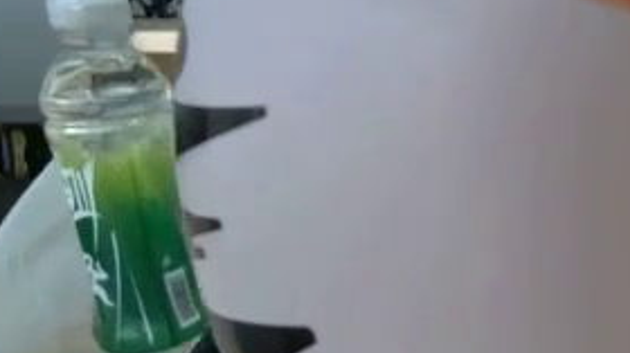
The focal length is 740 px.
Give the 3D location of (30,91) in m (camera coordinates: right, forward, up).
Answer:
(-0.247, 0.738, 0.072)

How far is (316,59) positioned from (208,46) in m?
0.013

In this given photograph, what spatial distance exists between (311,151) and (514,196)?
0.052 feet

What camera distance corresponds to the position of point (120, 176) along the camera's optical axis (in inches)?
16.66

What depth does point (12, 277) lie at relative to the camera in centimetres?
46.3

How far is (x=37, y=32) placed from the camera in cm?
72.8

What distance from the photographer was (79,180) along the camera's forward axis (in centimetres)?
42.5

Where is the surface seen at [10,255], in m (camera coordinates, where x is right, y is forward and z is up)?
(-0.171, 0.464, -0.047)

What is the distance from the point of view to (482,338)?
55 mm

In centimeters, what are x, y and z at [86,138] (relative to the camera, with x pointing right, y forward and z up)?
(-11.4, 41.4, 1.7)

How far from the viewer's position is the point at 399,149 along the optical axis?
0.177 ft

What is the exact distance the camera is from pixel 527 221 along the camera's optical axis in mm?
51

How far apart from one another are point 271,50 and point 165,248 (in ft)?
1.298

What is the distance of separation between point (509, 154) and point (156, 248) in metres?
0.405

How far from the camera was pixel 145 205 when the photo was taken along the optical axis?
1.420 feet

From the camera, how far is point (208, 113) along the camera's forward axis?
66mm
